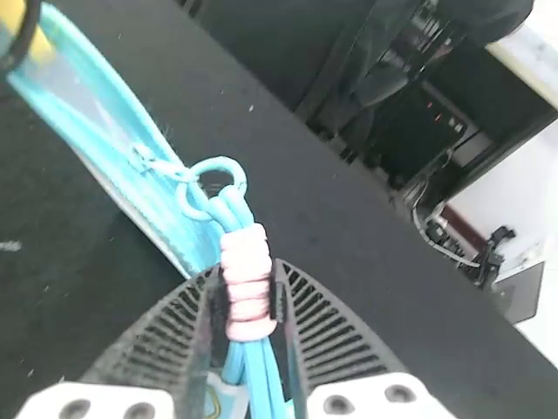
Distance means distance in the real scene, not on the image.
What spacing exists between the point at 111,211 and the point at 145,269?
60 millimetres

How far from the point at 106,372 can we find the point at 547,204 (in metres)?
1.646

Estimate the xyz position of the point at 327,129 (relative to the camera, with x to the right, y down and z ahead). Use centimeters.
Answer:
(13.5, -18.7, 99.5)

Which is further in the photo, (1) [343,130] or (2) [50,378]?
(1) [343,130]

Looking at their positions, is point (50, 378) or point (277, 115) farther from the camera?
point (277, 115)

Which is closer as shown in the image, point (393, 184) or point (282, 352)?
point (282, 352)

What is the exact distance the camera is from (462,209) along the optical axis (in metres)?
1.666

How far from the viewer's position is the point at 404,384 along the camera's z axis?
0.258 ft

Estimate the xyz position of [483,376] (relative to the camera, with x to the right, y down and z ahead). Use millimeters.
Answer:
(212, 175, 401)

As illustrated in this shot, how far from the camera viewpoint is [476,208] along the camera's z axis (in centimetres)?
161.6

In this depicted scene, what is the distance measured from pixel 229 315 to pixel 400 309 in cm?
32.1

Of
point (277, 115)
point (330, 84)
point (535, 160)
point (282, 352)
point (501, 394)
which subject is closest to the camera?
point (282, 352)

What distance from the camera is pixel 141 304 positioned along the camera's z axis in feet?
1.003

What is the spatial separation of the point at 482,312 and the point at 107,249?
0.405m

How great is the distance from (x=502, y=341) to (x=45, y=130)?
0.514 m

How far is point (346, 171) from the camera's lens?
0.496 m

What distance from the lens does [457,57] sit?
52.45 inches

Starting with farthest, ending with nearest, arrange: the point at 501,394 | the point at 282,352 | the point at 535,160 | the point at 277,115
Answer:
the point at 535,160
the point at 277,115
the point at 501,394
the point at 282,352

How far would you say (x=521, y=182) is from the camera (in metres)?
1.456

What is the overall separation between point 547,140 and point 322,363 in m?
1.598

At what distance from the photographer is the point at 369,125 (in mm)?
1124

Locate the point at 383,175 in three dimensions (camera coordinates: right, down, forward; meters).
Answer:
(0.476, -0.122, 1.723)

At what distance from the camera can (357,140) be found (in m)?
1.190
